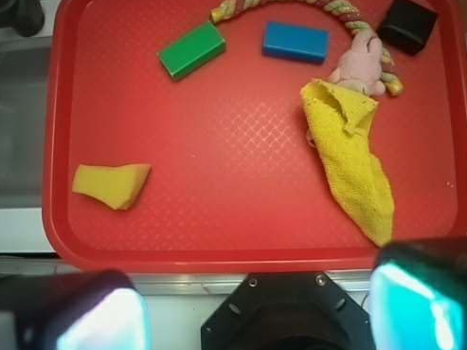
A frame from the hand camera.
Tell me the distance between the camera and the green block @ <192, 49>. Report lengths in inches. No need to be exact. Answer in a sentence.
Its depth is about 12 inches.
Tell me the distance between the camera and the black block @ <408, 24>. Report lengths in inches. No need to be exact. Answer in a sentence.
Its depth is about 11 inches.
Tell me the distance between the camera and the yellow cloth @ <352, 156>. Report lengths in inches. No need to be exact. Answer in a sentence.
Its depth is about 10 inches.
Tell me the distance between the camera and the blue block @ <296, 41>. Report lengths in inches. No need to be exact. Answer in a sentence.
Its depth is about 12 inches.
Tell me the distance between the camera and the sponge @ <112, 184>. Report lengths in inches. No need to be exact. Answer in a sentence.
Its depth is about 11 inches.
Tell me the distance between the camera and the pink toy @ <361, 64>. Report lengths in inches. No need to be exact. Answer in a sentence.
Its depth is about 11 inches.
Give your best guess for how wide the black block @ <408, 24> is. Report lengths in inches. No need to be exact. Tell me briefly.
The black block @ <408, 24>: about 2 inches.
